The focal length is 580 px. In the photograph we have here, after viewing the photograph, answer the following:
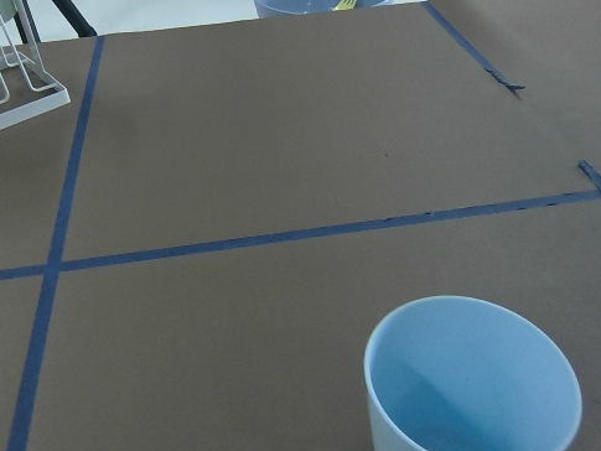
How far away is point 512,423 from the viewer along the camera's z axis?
252 mm

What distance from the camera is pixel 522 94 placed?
54.6cm

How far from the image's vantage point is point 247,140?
49.9cm

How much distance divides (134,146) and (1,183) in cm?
11.2

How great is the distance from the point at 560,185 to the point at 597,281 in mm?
99

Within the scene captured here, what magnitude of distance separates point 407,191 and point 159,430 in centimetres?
25.0

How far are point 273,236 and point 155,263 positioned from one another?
83 millimetres

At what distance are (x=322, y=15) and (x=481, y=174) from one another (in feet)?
1.14

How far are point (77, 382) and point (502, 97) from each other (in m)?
0.44

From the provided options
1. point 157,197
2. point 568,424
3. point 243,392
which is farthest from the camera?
point 157,197

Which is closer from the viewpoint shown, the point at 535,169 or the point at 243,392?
the point at 243,392

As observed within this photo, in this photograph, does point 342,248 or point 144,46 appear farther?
point 144,46

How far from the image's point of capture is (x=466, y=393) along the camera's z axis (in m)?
0.27

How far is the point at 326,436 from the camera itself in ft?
0.95

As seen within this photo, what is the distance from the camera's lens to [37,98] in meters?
0.56

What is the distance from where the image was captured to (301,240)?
401 mm

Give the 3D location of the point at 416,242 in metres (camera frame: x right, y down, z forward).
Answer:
(0.079, 0.011, 0.398)

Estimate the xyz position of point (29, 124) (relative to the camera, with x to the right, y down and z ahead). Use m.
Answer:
(-0.255, -0.095, 0.531)

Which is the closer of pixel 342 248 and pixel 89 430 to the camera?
pixel 89 430

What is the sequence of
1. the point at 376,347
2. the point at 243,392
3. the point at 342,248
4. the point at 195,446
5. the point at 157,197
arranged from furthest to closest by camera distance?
the point at 157,197, the point at 342,248, the point at 243,392, the point at 195,446, the point at 376,347

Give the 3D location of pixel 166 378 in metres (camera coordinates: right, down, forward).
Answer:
(-0.075, 0.085, 0.317)

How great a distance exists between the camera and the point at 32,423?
0.30 meters

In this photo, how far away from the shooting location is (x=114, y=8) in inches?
40.91
